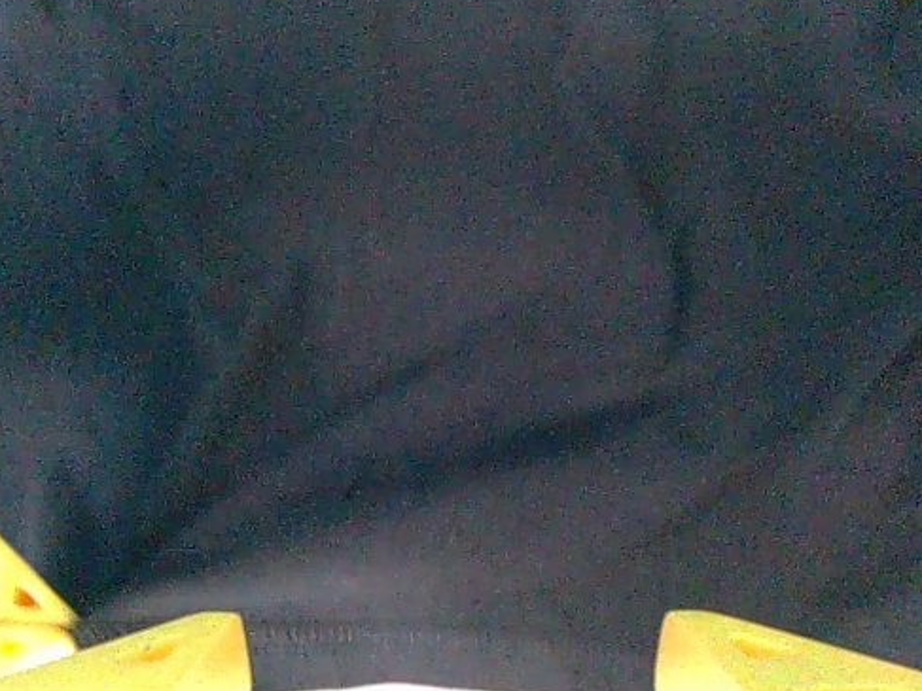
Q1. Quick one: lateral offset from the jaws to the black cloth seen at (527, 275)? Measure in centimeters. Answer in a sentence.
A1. The side offset from the fingertips to the black cloth seen at (527, 275) works out to 2.6cm to the right.

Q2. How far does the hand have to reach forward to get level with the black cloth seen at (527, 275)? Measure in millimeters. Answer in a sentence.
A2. The approach depth from the fingertips to the black cloth seen at (527, 275) is about 165mm.

